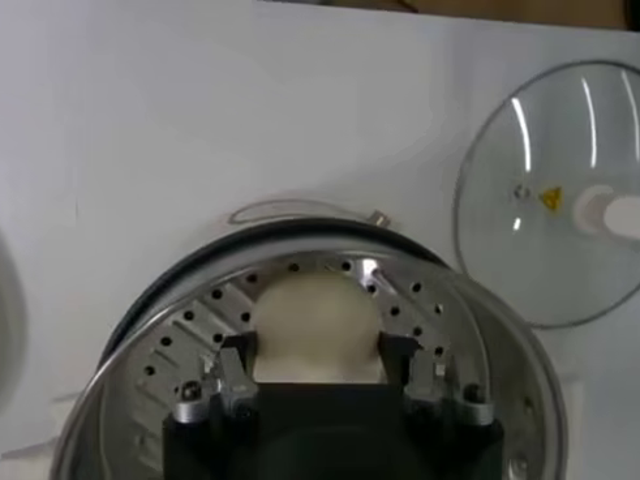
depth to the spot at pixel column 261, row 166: 41 centimeters
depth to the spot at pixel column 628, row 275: 53 centimeters
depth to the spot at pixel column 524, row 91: 45 centimeters
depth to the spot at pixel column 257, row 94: 39 centimeters
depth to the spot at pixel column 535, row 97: 46 centimeters
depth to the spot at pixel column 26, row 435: 41 centimeters
